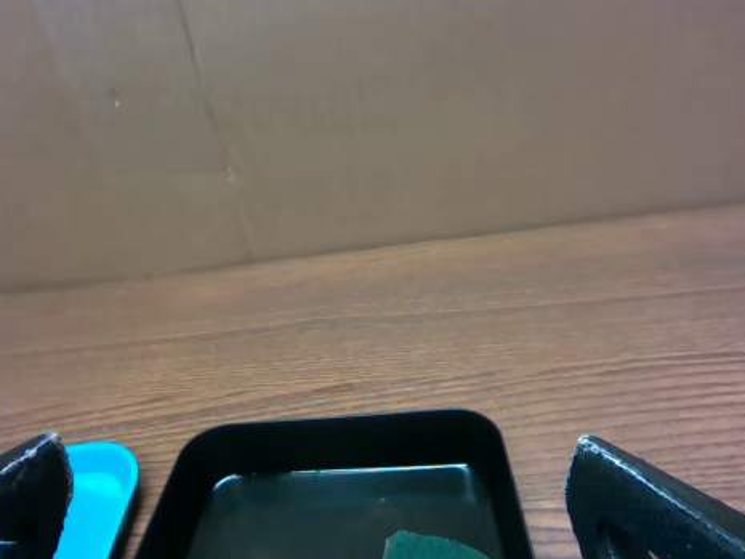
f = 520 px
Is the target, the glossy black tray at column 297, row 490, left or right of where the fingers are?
Left.

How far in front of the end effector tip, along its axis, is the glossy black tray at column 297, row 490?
165 mm.

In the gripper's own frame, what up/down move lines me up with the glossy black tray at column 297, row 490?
Down 187 mm.

